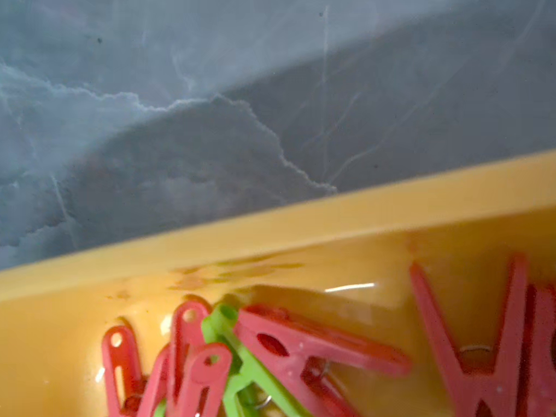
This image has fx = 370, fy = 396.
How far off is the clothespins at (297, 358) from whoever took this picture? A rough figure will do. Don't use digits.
One hundred eleven millimetres.
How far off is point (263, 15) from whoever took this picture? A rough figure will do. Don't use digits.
One hundred thirty-four millimetres.
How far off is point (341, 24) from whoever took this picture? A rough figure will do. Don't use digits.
One hundred twenty millimetres.
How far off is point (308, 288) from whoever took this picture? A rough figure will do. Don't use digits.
One hundred seventeen millimetres.
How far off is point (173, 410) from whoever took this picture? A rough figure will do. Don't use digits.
One hundred twenty-eight millimetres.
